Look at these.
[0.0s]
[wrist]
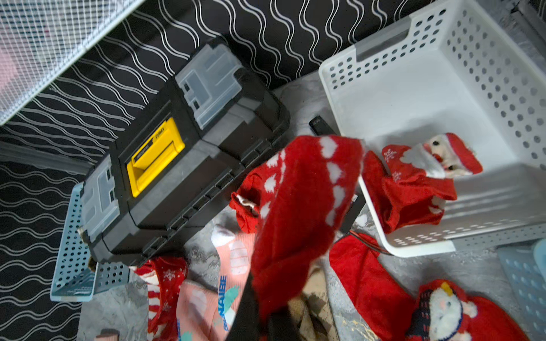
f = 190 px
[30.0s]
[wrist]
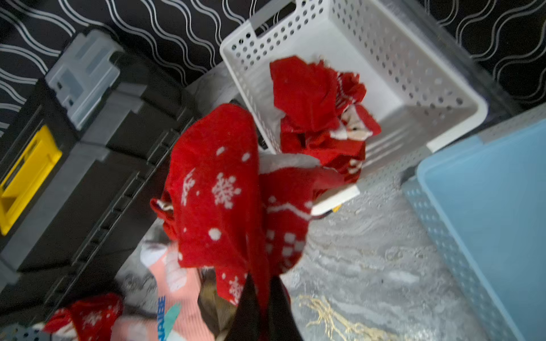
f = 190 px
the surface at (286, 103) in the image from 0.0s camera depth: 0.44 meters
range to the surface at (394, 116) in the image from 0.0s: 0.34 meters
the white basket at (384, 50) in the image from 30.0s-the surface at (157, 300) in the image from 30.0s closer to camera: The white basket at (384, 50) in the image from 30.0s
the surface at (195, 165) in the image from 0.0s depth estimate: 0.28 meters
